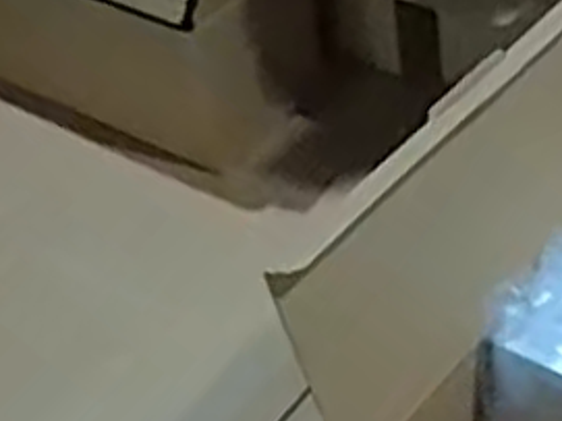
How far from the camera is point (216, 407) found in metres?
0.58

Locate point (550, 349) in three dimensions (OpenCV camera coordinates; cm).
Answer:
(9.9, 5.1, 45.9)

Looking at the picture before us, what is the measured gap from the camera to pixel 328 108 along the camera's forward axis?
0.73m

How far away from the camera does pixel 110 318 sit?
2.131 feet

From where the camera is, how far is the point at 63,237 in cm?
70.4

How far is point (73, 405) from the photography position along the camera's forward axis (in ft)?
2.01

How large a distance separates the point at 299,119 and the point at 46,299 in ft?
0.56

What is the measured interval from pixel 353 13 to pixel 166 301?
0.19m

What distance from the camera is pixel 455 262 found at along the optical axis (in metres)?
0.46

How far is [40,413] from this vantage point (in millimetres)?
616

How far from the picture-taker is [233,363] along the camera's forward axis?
59.8 centimetres

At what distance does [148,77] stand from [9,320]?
0.15 metres

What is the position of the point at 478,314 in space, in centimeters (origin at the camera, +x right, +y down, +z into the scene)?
(7.2, 3.8, 46.4)

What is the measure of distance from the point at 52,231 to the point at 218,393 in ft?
0.55

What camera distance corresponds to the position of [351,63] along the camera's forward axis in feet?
2.36

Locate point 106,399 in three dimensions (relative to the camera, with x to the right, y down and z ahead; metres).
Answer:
(-0.081, 0.089, 0.606)
